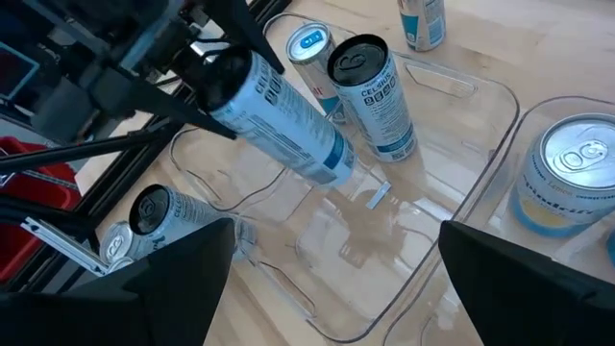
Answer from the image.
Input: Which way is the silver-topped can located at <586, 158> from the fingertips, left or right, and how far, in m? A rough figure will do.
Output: 0.17 meters right
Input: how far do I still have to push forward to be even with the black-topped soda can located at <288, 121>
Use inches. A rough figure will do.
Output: approx. 5 inches
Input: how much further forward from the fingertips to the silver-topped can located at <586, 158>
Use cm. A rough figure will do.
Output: approx. 9 centimeters
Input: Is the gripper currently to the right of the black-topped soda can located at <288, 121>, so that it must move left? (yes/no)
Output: yes
